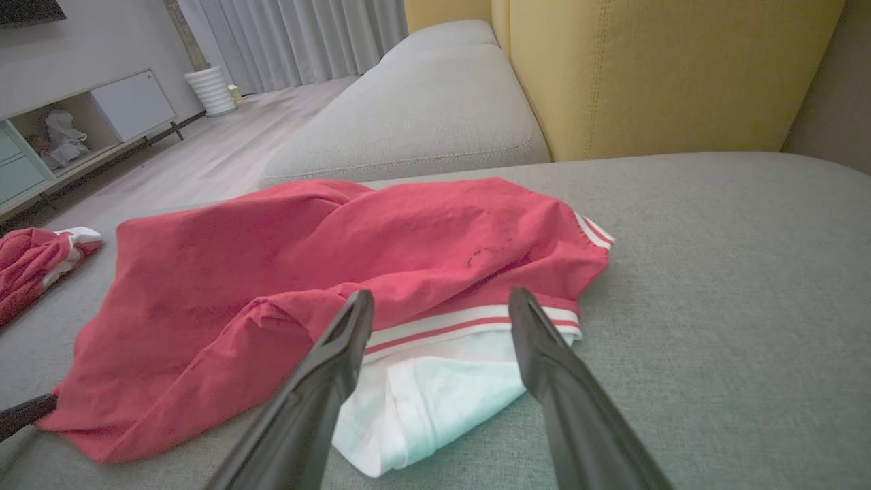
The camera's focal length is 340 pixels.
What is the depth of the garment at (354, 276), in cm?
21.0
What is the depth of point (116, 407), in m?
0.188
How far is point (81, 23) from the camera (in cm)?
207.6
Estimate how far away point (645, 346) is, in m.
0.188
